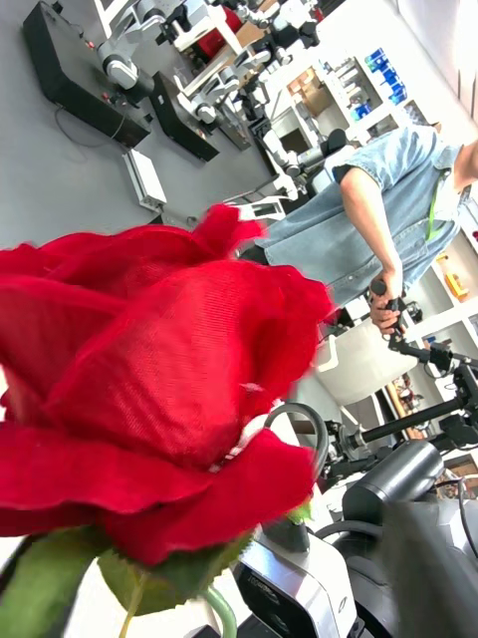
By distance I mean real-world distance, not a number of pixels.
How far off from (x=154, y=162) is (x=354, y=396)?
2218mm

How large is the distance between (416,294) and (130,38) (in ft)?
12.31

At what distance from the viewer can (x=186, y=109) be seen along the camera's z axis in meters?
3.59

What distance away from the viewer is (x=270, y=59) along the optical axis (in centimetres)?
289.3

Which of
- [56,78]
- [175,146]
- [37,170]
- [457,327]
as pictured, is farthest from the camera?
[457,327]

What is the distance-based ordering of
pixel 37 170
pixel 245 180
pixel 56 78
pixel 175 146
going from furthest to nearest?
pixel 245 180 > pixel 175 146 > pixel 56 78 > pixel 37 170

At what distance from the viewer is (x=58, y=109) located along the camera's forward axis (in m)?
2.21

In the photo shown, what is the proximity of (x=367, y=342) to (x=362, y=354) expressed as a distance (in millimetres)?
66

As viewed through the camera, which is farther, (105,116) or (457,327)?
(457,327)

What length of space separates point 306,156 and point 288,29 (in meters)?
1.38

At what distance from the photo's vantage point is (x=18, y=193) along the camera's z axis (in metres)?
1.69

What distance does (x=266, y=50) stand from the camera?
2.85m

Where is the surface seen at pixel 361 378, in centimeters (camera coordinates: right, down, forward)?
(64.7, 30.5, 202.1)

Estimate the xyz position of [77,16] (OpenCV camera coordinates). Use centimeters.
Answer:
(-108.6, -206.2, 262.6)

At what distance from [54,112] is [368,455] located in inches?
92.09

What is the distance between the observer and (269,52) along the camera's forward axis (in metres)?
2.86

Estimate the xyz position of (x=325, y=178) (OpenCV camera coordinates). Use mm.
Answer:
(450, -718, 1989)

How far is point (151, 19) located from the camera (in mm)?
2457

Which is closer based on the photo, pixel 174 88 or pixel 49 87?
pixel 49 87

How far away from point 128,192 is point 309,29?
1.76 metres

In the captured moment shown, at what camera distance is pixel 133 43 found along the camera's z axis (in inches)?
99.14

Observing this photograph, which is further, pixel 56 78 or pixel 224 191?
pixel 224 191

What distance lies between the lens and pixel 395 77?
454.7 cm
